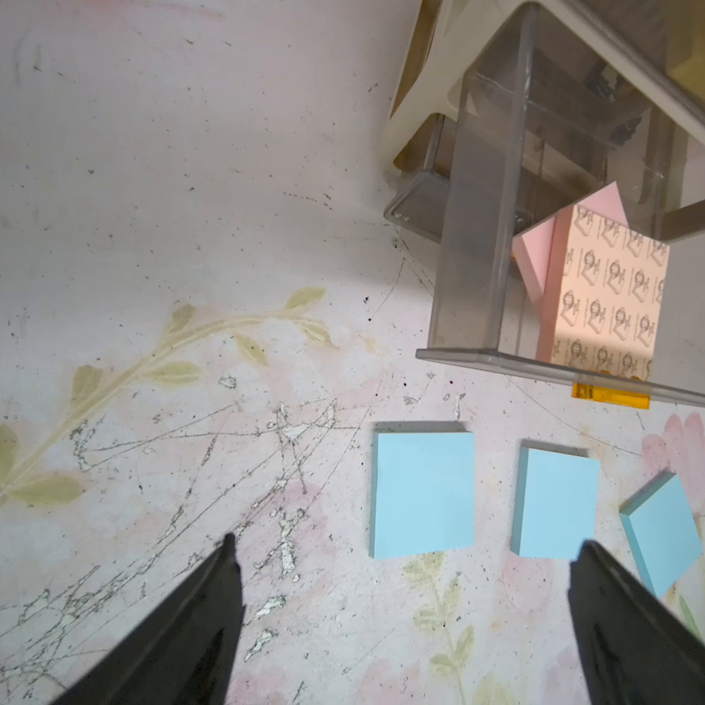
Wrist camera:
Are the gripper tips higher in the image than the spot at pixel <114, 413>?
No.
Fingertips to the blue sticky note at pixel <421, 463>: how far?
About 18.5 cm.
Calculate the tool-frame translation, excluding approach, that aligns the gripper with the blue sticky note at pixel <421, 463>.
Right 0.9 cm; down 10.8 cm.
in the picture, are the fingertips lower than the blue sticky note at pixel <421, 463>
Yes.
